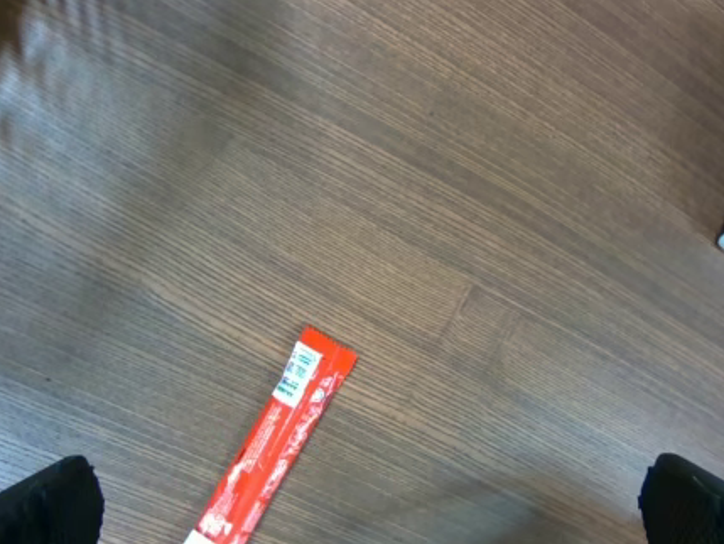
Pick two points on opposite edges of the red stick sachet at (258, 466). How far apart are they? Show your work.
True size ~ 2.8 cm
Opposite edges: (239, 455), (283, 481)
Size in pixels = sqrt((283 - 239)**2 + (481 - 455)**2) = 51 px
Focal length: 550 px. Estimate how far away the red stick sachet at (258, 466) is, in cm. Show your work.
Distance from the camera = focal length * true size / size in pixels = 550 * 2.8 / 51 = 30.2 cm
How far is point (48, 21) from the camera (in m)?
0.284
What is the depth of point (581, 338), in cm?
35.1
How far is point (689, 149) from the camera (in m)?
0.368
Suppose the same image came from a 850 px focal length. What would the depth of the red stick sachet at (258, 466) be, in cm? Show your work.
Distance from the camera = focal length * true size / size in pixels = 850 * 2.8 / 51 = 46.7 cm
